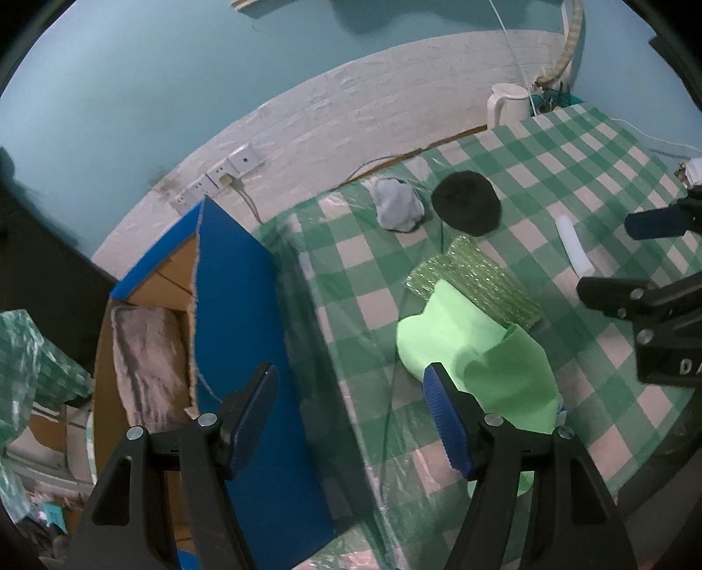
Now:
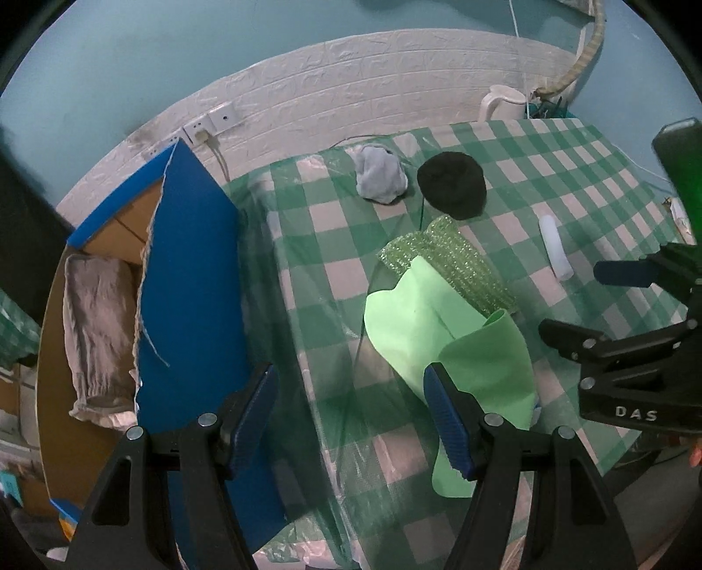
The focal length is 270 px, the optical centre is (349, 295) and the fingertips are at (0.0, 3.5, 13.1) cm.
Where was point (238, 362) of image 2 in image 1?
[286, 394]
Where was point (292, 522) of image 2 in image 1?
[341, 535]
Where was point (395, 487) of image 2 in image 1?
[434, 496]
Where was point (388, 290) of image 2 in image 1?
[417, 314]
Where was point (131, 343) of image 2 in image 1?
[185, 385]
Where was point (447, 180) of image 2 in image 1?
[459, 201]
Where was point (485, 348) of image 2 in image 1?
[505, 361]
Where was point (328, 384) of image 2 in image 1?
[368, 408]
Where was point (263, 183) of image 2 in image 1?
[291, 225]
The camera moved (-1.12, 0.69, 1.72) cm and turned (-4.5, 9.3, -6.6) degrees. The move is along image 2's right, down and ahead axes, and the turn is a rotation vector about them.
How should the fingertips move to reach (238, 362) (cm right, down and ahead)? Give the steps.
Same point in image 1: (286, 394)
Lens distortion: small
Corrected for the turn = (286, 394) rotated by (4.5, -9.3, 6.6) degrees = (229, 365)
Disparity in x = 229 - 238 = -9 px, too small to triangulate
Estimated depth ≈ 18.3 cm
Right of the camera ≈ -8.1 cm
Down from the camera ≈ 5.0 cm
Offset = (right, down, depth) - fingertips = (-8.1, 5.0, 18.3) - (0.0, 3.5, 13.1) = (-8.1, 1.5, 5.2) cm
Between the fingers? no
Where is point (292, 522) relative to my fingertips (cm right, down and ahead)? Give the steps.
Same point in image 1: (341, 535)
Lens distortion: too large to triangulate
Estimated depth ≈ 13.7 cm
Right of the camera ≈ -4.0 cm
Down from the camera ≈ 16.1 cm
Offset = (right, down, depth) - fingertips = (-4.0, 16.1, 13.7) - (0.0, 3.5, 13.1) = (-4.0, 12.6, 0.6) cm
Between the fingers? no
